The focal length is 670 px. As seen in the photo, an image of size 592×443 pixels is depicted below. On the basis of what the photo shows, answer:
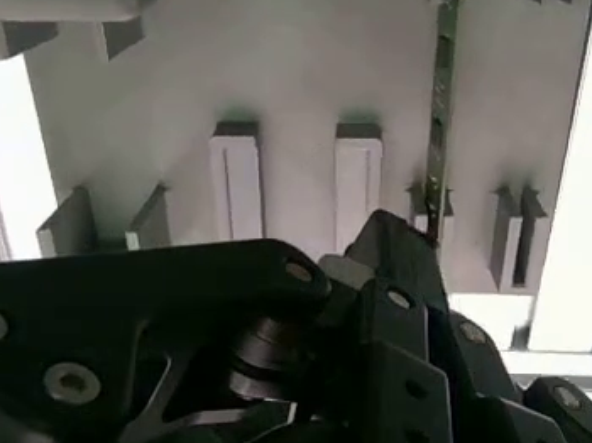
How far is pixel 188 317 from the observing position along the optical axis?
0.318 feet

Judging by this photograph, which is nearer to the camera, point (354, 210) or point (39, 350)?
point (39, 350)

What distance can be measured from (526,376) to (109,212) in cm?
21.1

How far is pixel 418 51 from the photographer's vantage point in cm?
25.0

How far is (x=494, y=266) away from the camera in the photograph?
275mm

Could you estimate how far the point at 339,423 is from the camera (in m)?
0.09

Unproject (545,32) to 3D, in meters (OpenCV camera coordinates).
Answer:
(0.091, -0.068, 0.244)

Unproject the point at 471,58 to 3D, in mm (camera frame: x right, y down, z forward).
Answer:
(65, -60, 249)

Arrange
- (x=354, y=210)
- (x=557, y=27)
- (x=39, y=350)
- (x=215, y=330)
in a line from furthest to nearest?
(x=354, y=210)
(x=557, y=27)
(x=215, y=330)
(x=39, y=350)

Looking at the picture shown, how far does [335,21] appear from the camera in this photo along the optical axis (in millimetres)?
249

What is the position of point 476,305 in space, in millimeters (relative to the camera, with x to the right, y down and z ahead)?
(83, 39, 302)

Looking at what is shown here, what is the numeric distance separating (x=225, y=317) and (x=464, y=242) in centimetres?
19.6

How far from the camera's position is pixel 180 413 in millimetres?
104

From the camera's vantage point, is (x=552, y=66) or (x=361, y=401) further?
(x=552, y=66)

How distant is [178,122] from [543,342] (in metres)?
0.19

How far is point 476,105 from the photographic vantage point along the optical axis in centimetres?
25.7

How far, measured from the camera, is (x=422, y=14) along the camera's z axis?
0.24m

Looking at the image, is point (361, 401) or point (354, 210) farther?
point (354, 210)

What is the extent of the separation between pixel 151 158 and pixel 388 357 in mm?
199

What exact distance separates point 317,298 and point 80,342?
0.04 meters

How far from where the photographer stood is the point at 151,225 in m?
0.27

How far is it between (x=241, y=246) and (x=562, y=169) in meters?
0.19

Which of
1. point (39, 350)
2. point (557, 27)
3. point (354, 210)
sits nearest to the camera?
point (39, 350)
